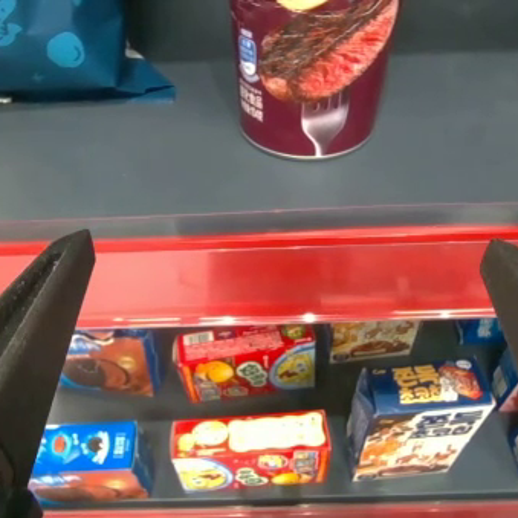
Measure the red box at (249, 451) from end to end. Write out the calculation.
True size ≈ 14.4 cm
Opposite edges: (171, 457), (330, 445)
Size in pixels = √((330 − 171)² + (457 − 445)²) = 159 px
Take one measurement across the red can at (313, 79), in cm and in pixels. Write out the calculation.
True size ≈ 6.0 cm
Opposite edges: (239, 79), (384, 79)
Size in pixels = 384 − 239 = 145 px
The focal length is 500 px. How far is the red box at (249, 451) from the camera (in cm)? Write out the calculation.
Depth = focal length × true size / size in pixels = 500 × 14.4 / 159 = 45.3 cm
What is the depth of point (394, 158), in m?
0.221
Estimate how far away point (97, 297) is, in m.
0.209
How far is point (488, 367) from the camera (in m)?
0.535
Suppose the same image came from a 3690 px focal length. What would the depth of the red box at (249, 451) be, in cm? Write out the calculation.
Depth = focal length × true size / size in pixels = 3690 × 14.4 / 159 = 334.2 cm
